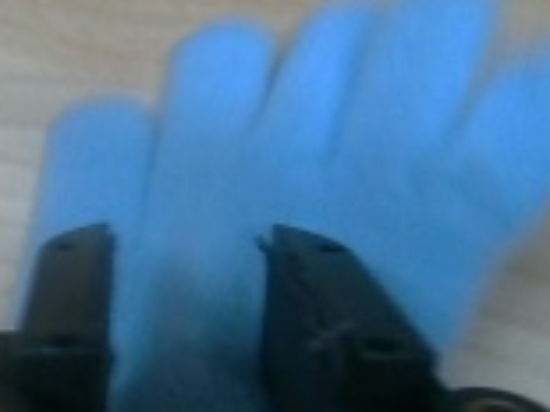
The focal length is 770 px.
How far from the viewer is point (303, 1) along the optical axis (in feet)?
0.538

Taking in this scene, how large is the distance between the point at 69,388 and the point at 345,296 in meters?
0.031

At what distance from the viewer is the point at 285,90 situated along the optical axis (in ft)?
0.444

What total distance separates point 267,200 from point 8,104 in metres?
0.062

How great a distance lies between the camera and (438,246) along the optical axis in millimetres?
113

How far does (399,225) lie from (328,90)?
0.030 metres

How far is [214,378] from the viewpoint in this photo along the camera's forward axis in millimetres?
101

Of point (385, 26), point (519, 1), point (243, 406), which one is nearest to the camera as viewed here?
point (243, 406)

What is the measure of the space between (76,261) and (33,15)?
0.296ft

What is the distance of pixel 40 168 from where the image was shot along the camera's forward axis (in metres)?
0.142

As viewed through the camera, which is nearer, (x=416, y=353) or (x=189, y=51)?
(x=416, y=353)

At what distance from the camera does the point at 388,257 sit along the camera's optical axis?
113 mm

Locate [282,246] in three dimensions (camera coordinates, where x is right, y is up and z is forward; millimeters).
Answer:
(0, -5, 98)

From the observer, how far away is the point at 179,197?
12.0 centimetres

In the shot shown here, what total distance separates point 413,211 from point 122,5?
0.265 feet

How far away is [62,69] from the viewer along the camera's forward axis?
15.3 cm

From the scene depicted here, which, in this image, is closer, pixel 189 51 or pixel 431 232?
pixel 431 232

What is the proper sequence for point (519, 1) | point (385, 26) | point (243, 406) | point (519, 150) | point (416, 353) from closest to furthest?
point (416, 353), point (243, 406), point (519, 150), point (385, 26), point (519, 1)

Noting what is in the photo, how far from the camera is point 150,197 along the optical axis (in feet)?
0.397

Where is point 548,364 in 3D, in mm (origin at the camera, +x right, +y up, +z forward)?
(41, -25, 129)

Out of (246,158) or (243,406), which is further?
(246,158)

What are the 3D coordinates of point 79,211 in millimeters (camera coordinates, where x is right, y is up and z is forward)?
(-31, -1, 120)
